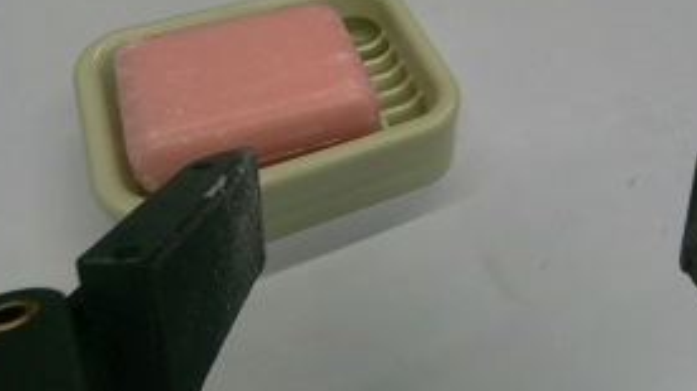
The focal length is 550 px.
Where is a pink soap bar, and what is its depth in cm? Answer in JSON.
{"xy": [253, 79], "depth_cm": 17.2}
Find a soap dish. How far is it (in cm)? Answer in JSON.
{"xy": [339, 180], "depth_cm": 18.1}
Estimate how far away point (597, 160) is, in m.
0.224
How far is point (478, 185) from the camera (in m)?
0.211
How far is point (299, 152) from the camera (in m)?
0.176
